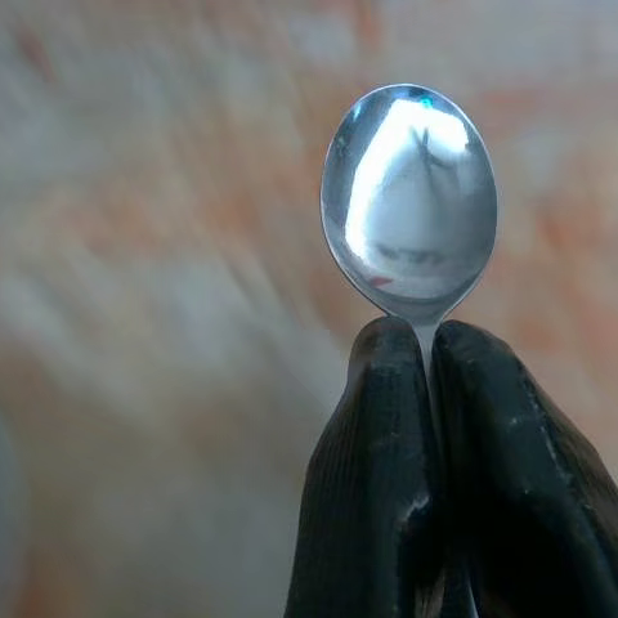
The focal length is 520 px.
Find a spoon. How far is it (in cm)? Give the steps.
Pixel: (408, 204)
Edges: (359, 291), (460, 110)
Apparent size = √((460 - 359)² + (291 - 110)²) = 207 px
Real size ≈ 5.0 cm
Distance from the camera = focal length × real size / apparent size = 520 × 5.0 / 207 = 12.6 cm
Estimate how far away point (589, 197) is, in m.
0.246
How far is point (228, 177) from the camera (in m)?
0.261
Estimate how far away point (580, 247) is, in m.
0.220
